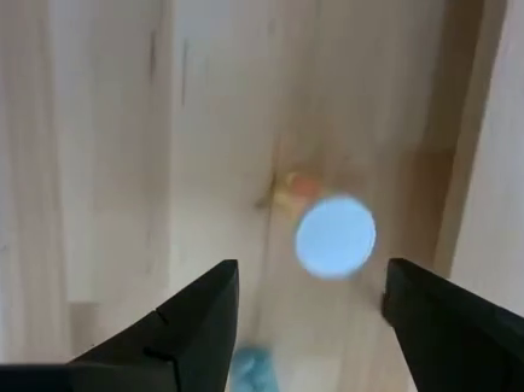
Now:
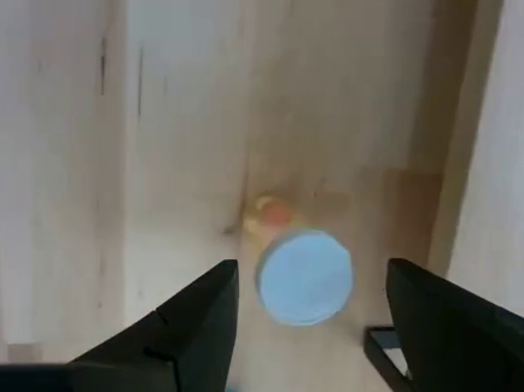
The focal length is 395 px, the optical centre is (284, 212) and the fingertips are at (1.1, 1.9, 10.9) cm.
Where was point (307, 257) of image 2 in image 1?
[333, 222]
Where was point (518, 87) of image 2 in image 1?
[522, 75]
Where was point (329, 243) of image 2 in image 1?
[353, 209]
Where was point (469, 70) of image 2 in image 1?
[477, 59]
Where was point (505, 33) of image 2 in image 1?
[508, 33]
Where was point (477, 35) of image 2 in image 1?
[484, 29]
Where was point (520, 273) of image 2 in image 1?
[523, 242]
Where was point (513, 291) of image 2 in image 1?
[516, 260]
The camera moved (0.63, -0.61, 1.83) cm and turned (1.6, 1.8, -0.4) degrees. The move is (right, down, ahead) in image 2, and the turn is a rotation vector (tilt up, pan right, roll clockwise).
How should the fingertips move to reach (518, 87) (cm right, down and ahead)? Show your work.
Same point in image 1: (522, 75)
Lens distortion: small, but the point shifts too little to triangulate reliably
Depth by eye ~ 12.0 cm
Right of the camera = (x - centre x) * depth / focal length = (518 - 284) * 12.0 / 395 = 7.1 cm
Down from the camera = (y - centre y) * depth / focal length = (87 - 212) * 12.0 / 395 = -3.8 cm
From the fingertips = (right, down, depth) - fingertips = (7.1, -3.8, 12.0) - (1.1, 1.9, 10.9) = (6.0, -5.7, 1.1) cm
Between the fingers? no
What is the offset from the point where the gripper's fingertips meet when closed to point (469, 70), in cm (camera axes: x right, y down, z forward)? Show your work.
Same point in image 1: (477, 59)
Lens distortion: small
Corrected for the turn = (477, 59) rotated by (-1.6, -1.8, 0.4) degrees = (461, 75)
Parallax in x = 461 - 469 = -8 px, too small to triangulate
Depth by eye ~ 12.7 cm
Right of the camera = (x - centre x) * depth / focal length = (469 - 284) * 12.7 / 395 = 5.9 cm
Down from the camera = (y - centre y) * depth / focal length = (70 - 212) * 12.7 / 395 = -4.6 cm
From the fingertips = (right, down, depth) - fingertips = (5.9, -4.6, 12.7) - (1.1, 1.9, 10.9) = (4.8, -6.5, 1.8) cm
Between the fingers? no
